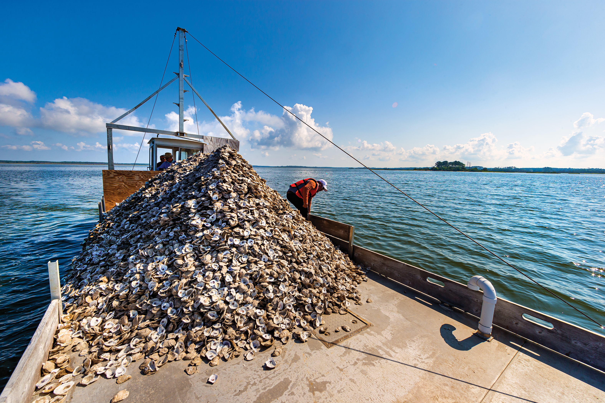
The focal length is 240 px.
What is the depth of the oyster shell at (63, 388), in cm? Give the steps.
Endpoints: (55, 394), (74, 381)
True size ≈ 25.0 cm
Apparent size = √((74 − 55)² + (394 − 381)²) = 23 px
Depth = focal length × true size / apparent size = 240 × 25.0 / 23 = 260.9 cm
